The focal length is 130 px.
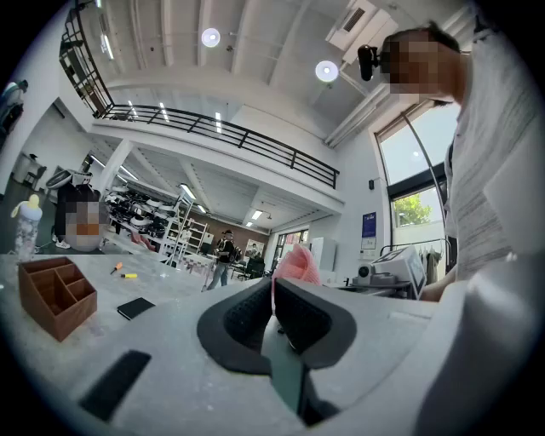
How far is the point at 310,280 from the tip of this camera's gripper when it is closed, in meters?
0.033

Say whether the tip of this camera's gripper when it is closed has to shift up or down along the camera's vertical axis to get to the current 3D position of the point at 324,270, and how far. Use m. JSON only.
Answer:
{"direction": "down", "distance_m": 1.098}

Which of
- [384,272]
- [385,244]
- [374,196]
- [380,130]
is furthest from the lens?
[380,130]

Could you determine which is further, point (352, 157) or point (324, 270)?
point (352, 157)

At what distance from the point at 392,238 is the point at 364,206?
87.3cm

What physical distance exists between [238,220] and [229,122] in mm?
3695

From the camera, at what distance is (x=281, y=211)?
4450mm

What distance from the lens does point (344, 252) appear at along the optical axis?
99.57 inches

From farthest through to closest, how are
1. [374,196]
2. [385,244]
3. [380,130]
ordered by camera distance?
[380,130] > [374,196] > [385,244]

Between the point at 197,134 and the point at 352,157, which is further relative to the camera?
the point at 352,157

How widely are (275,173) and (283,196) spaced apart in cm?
103.7

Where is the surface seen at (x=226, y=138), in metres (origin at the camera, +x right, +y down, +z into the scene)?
(-1.105, -1.830, 2.679)

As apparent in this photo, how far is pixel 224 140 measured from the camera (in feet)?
8.674

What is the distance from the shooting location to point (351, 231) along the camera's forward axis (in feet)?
8.359

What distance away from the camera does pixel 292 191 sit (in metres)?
2.664

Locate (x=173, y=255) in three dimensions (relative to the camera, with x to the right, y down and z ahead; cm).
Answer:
(-206.3, 83.7, 221.7)

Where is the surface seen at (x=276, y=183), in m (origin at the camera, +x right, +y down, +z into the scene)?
(0.071, -0.659, 2.581)

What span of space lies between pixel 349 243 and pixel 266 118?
156.36 inches

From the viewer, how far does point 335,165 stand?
3.649m

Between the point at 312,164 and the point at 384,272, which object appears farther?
the point at 312,164

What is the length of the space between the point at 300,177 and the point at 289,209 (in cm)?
161.4

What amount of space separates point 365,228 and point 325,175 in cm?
181.3

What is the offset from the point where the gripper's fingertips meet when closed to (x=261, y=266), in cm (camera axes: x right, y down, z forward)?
(-43.2, 175.5, 430.0)

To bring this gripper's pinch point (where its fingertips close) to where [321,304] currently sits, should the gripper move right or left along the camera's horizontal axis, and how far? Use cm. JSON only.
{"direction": "right", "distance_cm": 1.9}

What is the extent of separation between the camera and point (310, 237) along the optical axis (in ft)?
12.746

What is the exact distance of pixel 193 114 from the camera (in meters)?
2.479

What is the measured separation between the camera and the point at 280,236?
17.430 ft
